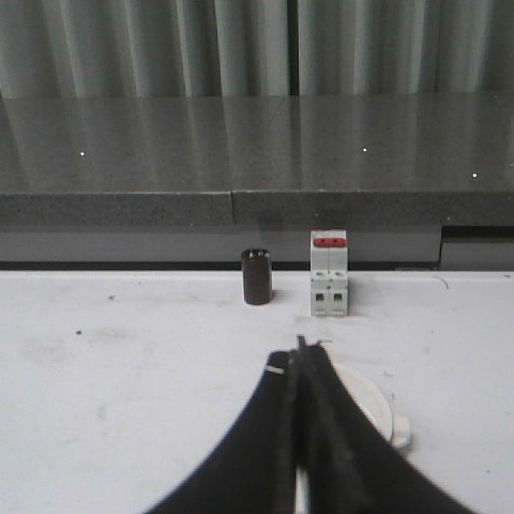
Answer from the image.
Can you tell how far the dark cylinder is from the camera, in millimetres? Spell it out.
five hundred sixteen millimetres

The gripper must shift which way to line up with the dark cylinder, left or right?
left

